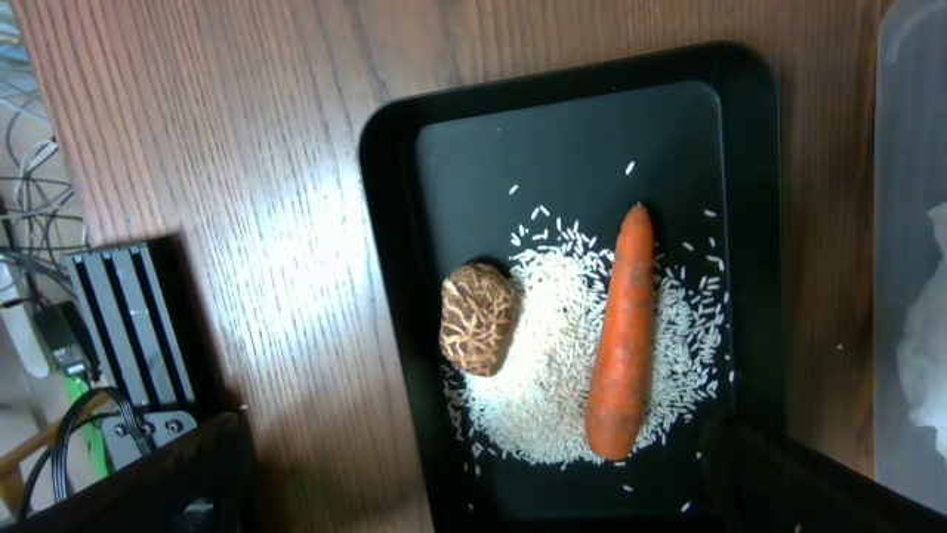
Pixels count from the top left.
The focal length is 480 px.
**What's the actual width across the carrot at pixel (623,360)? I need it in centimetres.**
That'd be about 2.4 centimetres.

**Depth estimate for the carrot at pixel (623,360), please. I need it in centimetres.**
About 25.0 centimetres from the camera.

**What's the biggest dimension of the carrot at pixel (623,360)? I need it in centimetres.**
It comes to about 13.4 centimetres.

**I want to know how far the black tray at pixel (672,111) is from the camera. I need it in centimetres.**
Depth: 23.9 centimetres.

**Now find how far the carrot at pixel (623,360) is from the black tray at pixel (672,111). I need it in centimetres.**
That's roughly 12.8 centimetres.

